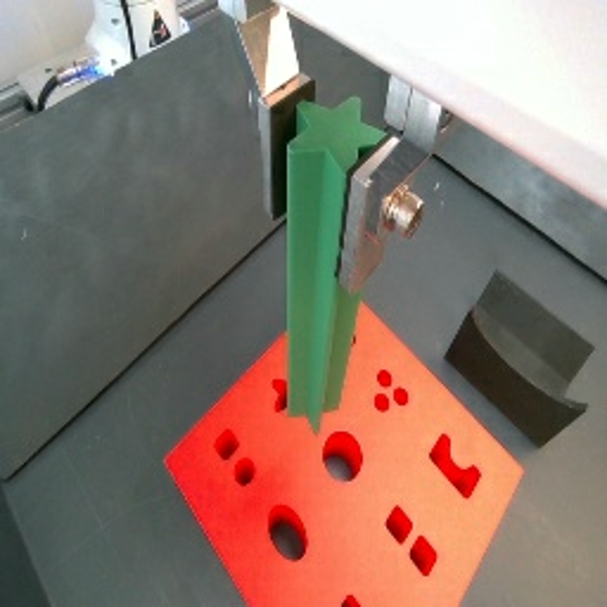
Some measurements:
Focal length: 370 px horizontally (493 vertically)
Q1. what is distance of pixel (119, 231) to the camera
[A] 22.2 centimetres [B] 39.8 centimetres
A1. B

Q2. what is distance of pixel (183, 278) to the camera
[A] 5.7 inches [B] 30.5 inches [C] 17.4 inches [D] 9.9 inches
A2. C

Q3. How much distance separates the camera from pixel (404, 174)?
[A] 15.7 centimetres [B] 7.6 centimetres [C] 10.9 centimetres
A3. C

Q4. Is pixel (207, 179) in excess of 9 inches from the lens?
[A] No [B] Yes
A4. B

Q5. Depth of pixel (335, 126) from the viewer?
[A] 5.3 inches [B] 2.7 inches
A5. A

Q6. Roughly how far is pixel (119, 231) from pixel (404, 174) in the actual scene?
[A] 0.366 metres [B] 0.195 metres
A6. A

